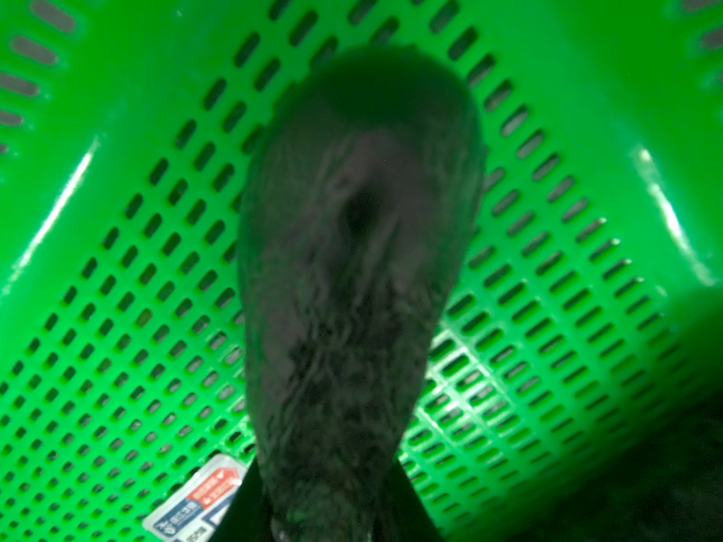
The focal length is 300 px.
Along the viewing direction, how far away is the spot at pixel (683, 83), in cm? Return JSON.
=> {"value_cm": 6.8}
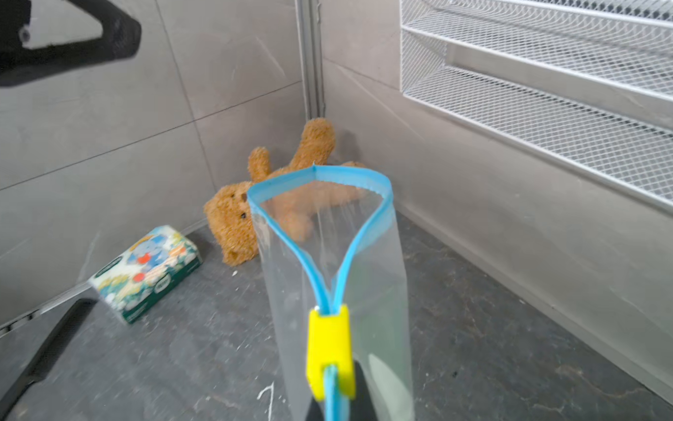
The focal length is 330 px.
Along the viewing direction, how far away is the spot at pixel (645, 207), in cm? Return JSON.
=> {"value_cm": 38.2}
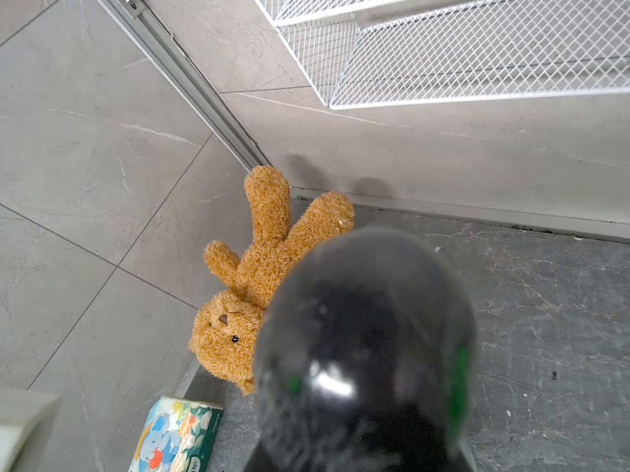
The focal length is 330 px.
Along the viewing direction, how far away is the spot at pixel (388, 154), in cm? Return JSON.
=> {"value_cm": 49.6}
